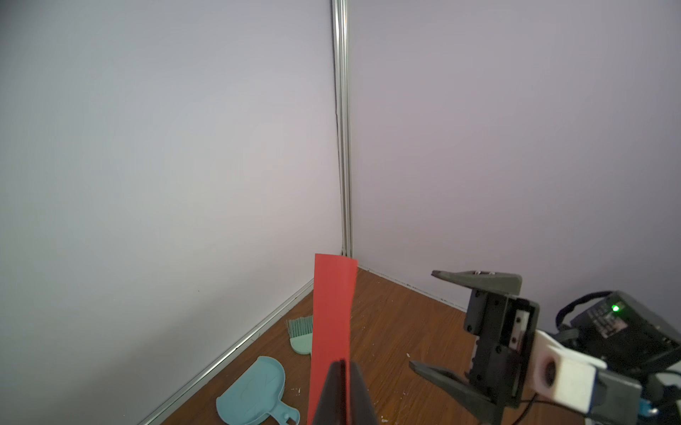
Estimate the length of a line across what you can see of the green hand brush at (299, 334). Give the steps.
Physical size ≈ 9.0 cm
Edge pixels: (299, 318), (299, 353)
Size in the image = 353 − 318 = 35 px
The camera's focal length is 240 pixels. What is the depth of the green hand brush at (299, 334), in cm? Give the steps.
Distance = focal length × physical size ÷ size in the image = 240 × 9.0 ÷ 35 = 61.7 cm
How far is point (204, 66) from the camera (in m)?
0.430
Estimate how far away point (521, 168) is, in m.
0.528
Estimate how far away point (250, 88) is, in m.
0.505
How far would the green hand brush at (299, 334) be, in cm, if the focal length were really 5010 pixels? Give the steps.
Distance = focal length × physical size ÷ size in the image = 5010 × 9.0 ÷ 35 = 1288.3 cm
